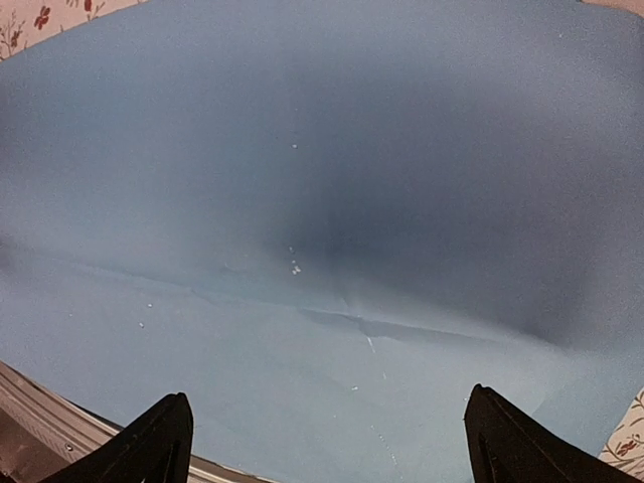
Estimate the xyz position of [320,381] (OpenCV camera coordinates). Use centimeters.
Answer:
(-0.2, 6.9, 15.7)

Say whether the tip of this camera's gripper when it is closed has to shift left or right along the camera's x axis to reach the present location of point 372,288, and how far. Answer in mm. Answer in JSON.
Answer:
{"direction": "right", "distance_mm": 19}

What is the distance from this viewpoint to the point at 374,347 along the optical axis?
0.146 meters

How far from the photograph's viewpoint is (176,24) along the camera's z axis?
124mm

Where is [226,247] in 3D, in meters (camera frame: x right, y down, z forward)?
(-0.042, 0.003, 0.146)

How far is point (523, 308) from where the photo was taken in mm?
130

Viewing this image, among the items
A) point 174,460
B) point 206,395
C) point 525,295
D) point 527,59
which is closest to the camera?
point 174,460

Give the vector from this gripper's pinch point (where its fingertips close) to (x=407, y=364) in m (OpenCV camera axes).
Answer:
(0.036, 0.005, 0.053)

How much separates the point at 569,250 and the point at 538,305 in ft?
0.090

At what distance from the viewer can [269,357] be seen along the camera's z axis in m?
0.158

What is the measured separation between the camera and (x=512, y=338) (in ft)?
0.440

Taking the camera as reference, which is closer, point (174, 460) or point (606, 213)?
point (174, 460)

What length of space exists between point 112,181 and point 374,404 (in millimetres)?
172

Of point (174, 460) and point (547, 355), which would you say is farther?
point (547, 355)

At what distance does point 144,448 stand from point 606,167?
0.188 metres

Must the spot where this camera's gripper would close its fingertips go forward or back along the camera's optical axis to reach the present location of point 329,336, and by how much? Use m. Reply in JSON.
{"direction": "forward", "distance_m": 0.055}

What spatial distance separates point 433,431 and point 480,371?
0.044m

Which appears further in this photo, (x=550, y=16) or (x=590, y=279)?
(x=590, y=279)

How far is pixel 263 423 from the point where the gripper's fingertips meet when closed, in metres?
0.100

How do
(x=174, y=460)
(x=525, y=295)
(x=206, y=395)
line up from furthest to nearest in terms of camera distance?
(x=206, y=395)
(x=525, y=295)
(x=174, y=460)

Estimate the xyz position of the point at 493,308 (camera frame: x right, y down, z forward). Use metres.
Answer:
(0.072, 0.029, 0.132)

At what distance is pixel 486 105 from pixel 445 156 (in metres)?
0.026

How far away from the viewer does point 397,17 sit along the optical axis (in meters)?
0.110

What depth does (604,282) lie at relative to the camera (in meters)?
0.120

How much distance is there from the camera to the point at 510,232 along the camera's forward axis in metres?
0.123

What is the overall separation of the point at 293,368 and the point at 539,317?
11.7 cm

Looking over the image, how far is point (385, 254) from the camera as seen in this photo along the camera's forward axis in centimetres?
13.5
